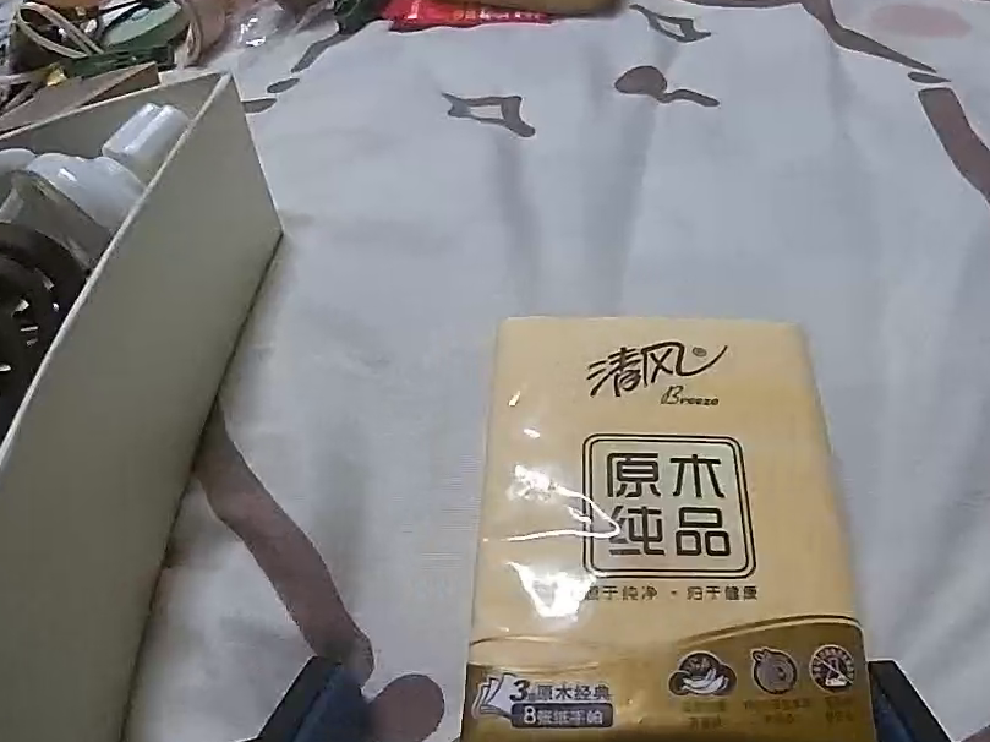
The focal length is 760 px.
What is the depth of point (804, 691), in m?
0.088
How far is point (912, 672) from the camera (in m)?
0.109
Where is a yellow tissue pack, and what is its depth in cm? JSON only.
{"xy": [662, 634], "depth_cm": 9.1}
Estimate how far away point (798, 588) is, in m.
0.095
